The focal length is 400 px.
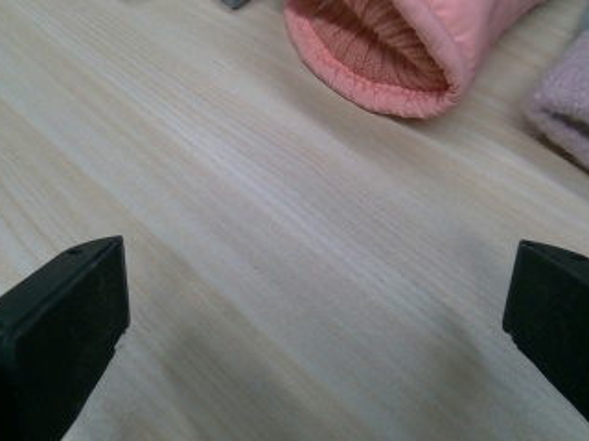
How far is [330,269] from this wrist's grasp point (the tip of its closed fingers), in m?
0.011

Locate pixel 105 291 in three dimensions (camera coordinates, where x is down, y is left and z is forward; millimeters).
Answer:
(13, 36, 74)

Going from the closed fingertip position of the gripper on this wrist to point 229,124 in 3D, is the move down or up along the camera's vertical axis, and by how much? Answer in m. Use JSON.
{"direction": "up", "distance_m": 0.041}

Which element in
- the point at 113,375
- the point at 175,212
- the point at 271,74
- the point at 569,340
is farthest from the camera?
the point at 271,74

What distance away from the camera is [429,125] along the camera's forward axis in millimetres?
142

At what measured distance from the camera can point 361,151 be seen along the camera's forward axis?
0.136 metres

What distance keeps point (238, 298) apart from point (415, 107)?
3.27 inches

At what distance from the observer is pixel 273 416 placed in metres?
0.099

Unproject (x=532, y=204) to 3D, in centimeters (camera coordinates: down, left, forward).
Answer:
(-0.5, -7.4, 12.8)

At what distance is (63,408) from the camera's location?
0.062 meters

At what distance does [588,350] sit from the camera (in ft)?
0.220

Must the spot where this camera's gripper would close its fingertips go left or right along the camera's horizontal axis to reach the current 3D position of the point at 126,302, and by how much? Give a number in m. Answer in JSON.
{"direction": "left", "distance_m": 0.039}

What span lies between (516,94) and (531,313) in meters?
0.102

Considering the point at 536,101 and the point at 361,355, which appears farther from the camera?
the point at 536,101

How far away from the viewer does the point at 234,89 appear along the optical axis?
0.487ft

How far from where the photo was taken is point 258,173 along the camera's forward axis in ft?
0.432

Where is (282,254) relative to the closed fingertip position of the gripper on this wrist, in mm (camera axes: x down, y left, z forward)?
(4, 7, 6)

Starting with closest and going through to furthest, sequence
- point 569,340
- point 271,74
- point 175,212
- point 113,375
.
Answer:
point 569,340 → point 113,375 → point 175,212 → point 271,74

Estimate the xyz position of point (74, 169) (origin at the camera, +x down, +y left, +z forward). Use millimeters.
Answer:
(-17, 74, 131)

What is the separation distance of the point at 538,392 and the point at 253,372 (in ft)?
0.236

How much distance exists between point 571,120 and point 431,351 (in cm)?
8.5

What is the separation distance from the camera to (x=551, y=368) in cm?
7.5

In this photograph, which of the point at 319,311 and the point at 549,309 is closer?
the point at 549,309

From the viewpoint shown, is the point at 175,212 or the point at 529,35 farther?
the point at 529,35

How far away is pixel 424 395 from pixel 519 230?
2.31 inches

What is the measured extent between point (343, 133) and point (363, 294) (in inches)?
2.27

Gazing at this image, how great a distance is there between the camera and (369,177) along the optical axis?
0.132 m
